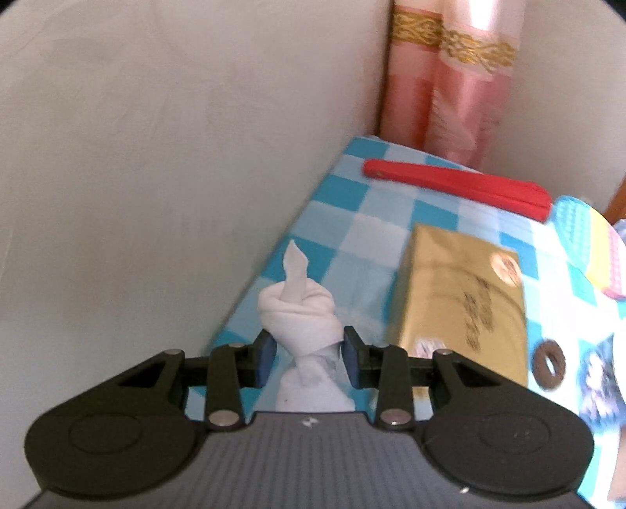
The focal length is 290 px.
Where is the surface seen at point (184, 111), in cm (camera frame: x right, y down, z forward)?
(-5.9, -7.1, 11.5)

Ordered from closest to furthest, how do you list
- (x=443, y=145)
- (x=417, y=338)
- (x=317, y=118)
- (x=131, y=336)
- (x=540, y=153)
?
(x=131, y=336)
(x=417, y=338)
(x=317, y=118)
(x=443, y=145)
(x=540, y=153)

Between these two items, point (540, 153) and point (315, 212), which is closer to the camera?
point (315, 212)

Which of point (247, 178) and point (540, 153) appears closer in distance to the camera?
point (247, 178)

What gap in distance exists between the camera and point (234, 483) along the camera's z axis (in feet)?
0.133

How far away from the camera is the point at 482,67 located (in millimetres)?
299

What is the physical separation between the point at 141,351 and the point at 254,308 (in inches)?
4.24

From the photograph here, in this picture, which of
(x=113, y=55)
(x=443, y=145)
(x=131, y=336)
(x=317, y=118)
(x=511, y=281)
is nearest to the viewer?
(x=113, y=55)

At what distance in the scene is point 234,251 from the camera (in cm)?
21.0

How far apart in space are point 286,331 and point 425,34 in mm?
515

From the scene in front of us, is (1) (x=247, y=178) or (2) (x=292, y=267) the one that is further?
(1) (x=247, y=178)

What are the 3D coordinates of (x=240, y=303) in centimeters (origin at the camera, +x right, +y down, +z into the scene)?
(-6.0, 3.4, 24.1)

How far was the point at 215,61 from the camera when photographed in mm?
116

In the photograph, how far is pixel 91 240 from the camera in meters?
0.092

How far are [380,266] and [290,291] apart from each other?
0.143 m

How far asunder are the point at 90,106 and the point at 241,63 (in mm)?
95

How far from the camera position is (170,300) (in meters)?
0.156

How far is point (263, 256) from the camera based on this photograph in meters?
0.258

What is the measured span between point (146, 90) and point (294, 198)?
0.655ft

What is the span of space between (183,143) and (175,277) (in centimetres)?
7.4

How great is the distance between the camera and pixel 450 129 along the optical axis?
404 mm

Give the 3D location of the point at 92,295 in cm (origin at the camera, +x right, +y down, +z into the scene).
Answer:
(-9.4, 1.4, 10.0)

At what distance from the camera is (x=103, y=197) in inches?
3.59
